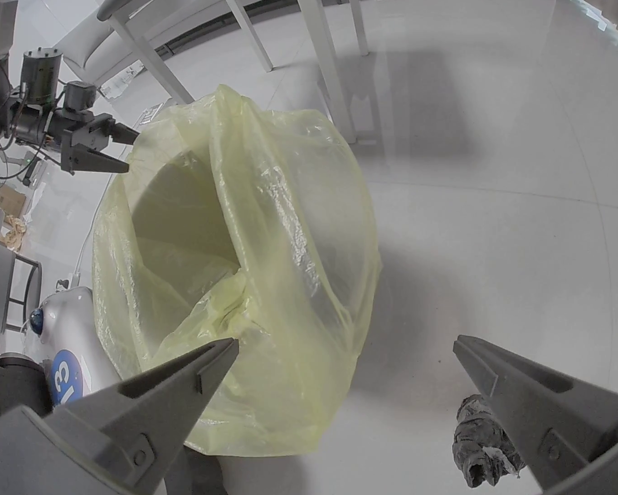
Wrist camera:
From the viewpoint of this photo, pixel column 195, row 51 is 109.5 cm away.
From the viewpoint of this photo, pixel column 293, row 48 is 69.9 cm away.
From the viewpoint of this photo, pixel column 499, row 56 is 39.5 cm away.
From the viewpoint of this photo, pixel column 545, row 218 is 27.8 cm away.
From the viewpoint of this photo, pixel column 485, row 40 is 42.8 cm away.
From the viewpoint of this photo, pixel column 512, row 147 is 33.0 cm away.
